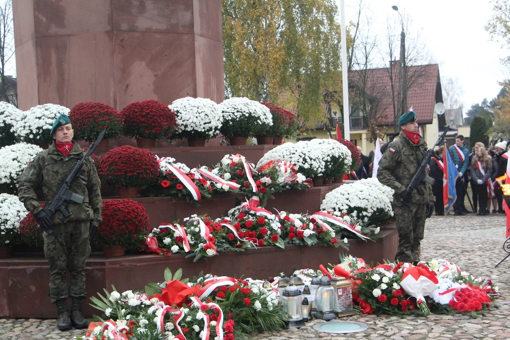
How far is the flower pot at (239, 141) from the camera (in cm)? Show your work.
Edges: (229, 140), (247, 140)
Physical span ≈ 26.8 cm
Apparent span = 247 − 229 = 18 px
Focal length ≈ 650 px
Distance from the camera = focal length × physical span / apparent span = 650 × 26.8 / 18 = 967.8 cm
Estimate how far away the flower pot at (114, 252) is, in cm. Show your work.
Edges: (103, 251), (125, 250)
Physical span ≈ 23.3 cm
Apparent span = √((125 − 103)² + (251 − 250)²) = 22 px
Distance from the camera = focal length × physical span / apparent span = 650 × 23.3 / 22 = 688.4 cm
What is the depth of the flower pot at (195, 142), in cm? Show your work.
Edges: (187, 141), (205, 141)
Physical span ≈ 26.2 cm
Apparent span = 205 − 187 = 18 px
Distance from the camera = focal length × physical span / apparent span = 650 × 26.2 / 18 = 946.1 cm
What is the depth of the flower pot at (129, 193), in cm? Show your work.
Edges: (118, 192), (138, 192)
Physical span ≈ 24.7 cm
Apparent span = 138 − 118 = 20 px
Distance from the camera = focal length × physical span / apparent span = 650 × 24.7 / 20 = 802.8 cm
